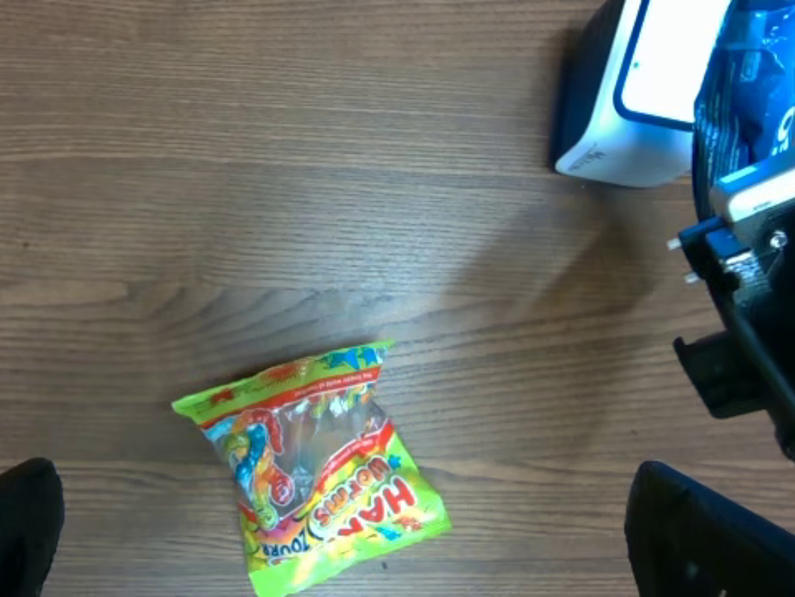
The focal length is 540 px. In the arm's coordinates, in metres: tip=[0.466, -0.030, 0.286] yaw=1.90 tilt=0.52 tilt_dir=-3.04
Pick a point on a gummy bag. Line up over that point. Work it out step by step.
Gummy bag: at (340, 504)
Where the gripper would land: (285, 372)
Gap right in the image ≈ 0.038 m
Gap up in the image ≈ -0.088 m
Image right, in the arm's axes = (cos(yaw), sin(yaw)) = (cos(1.90), sin(1.90)) = (-0.323, 0.946)
Image up, in the arm's axes = (-sin(yaw), cos(yaw)) = (-0.946, -0.323)
Move = gap right × image right + gap up × image up = 0.038 × (-0.323, 0.946) + (-0.088) × (-0.946, -0.323) = (0.071, 0.064) m
Target = tip + move = (0.466, -0.030) + (0.071, 0.064) = (0.537, 0.034) m
Length of the move = √(0.071² + 0.064²) = 0.096 m
Lined up before the move (within 0.02 m)? 0.096 ≥ 0.02, so no
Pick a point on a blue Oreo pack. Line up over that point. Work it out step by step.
Blue Oreo pack: at (749, 93)
Where the gripper would land: (285, 372)
Gap right in the image ≈ 0.215 m
Gap up in the image ≈ 0.142 m
Image right, in the arm's axes = (cos(yaw), sin(yaw)) = (cos(1.90), sin(1.90)) = (-0.323, 0.946)
Image up, in the arm's axes = (-sin(yaw), cos(yaw)) = (-0.946, -0.323)
Move = gap right × image right + gap up × image up = 0.215 × (-0.323, 0.946) + 0.142 × (-0.946, -0.323) = (-0.204, 0.158) m
Target = tip + move = (0.466, -0.030) + (-0.204, 0.158) = (0.262, 0.128) m
Length of the move = √((-0.204)² + 0.158²) = 0.258 m
Lined up before the move (within 0.02 m)? 0.258 ≥ 0.02, so no
